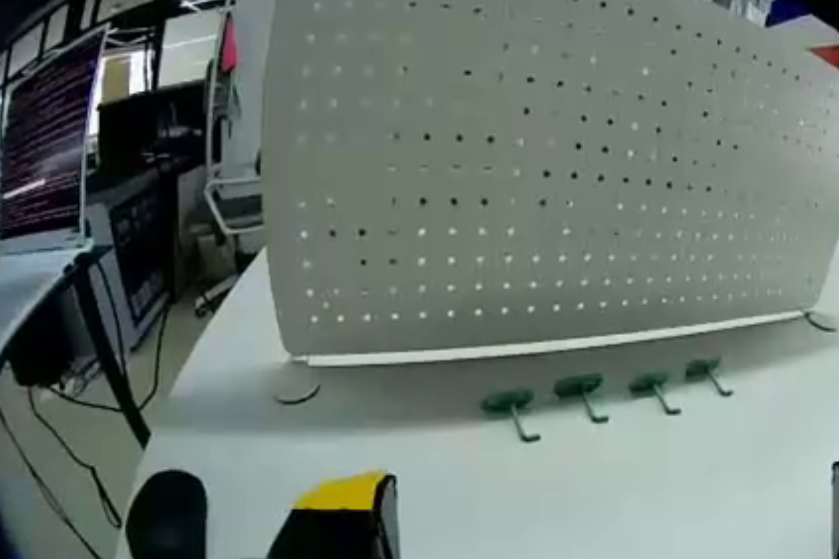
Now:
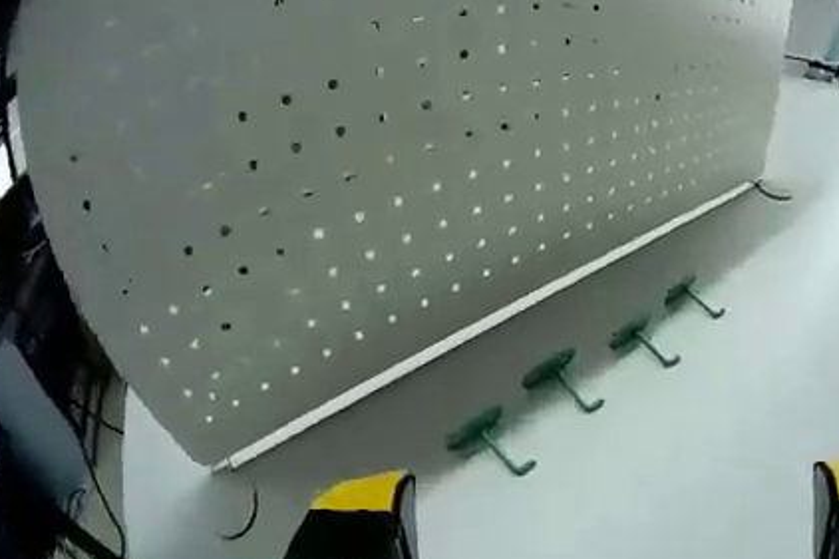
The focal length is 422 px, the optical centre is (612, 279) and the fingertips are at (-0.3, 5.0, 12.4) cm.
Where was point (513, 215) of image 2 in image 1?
[588, 272]
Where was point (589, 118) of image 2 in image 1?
[661, 217]
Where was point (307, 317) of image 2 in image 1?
[420, 283]
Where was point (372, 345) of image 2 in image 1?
[456, 324]
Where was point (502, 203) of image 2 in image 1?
[582, 260]
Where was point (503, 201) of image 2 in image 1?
[583, 259]
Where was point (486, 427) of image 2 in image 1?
[515, 404]
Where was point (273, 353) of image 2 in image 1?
[386, 296]
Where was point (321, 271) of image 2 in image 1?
[442, 256]
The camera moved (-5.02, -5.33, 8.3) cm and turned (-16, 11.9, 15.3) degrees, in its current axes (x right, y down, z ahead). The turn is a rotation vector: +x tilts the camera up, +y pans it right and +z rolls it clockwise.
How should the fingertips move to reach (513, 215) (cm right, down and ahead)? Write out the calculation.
Match in image 1: (588, 272)
Lens distortion: small
Without the rotation = (588, 272) rotated by (16, -11.9, -15.3) degrees = (477, 169)
Parallax in y = 169 - 215 = -46 px
Pixels from centre = 169 - 279 = -110 px
Depth = (focal length * move down - pixels from centre * move ahead) / parallax = (422 * (-5.33) - (-110) * 8.3) / (-46) = (-2249.26 - (-913)) / (-46) = -1336.26 / (-46) = 29.0 cm
Right of the camera ≈ -7.0 cm
Down from the camera ≈ -4.5 cm
Offset = (right, down, depth) - fingertips = (-7.0, -4.5, 29.0) - (-0.3, 5.0, 12.4) = (-6.7, -9.5, 16.6) cm
Is that point where the fingertips would close? no
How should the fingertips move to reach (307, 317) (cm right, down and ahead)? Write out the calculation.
Match in image 1: (420, 283)
Lens distortion: large, but it has little effect on this depth
Without the rotation = (420, 283) rotated by (16, -11.9, -15.3) degrees = (289, 229)
Parallax in y = 229 - 317 = -88 px
Pixels from centre = 229 - 279 = -50 px
Depth = (focal length * move down - pixels from centre * move ahead) / parallax = (422 * (-5.33) - (-50) * 8.3) / (-88) = (-2249.26 - (-415)) / (-88) = -1834.26 / (-88) = 20.8 cm
Right of the camera ≈ -18.7 cm
Down from the camera ≈ 2.3 cm
Offset = (right, down, depth) - fingertips = (-18.7, 2.3, 20.8) - (-0.3, 5.0, 12.4) = (-18.4, -2.7, 8.4) cm
Is that point where the fingertips would close? no
